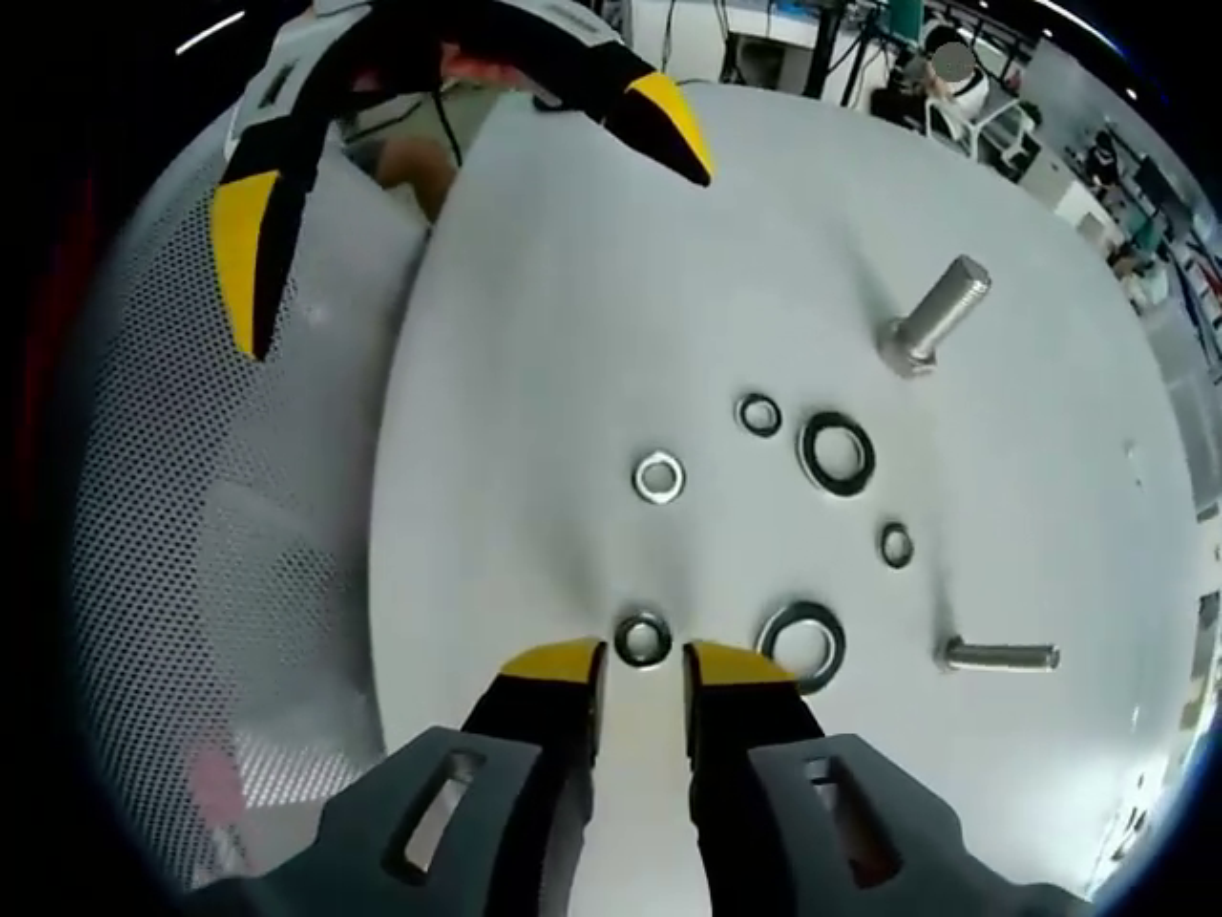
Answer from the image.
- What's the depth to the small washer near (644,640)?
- 5.0 in
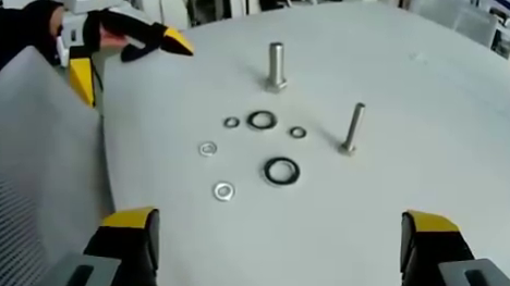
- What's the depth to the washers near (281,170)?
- 8.5 in
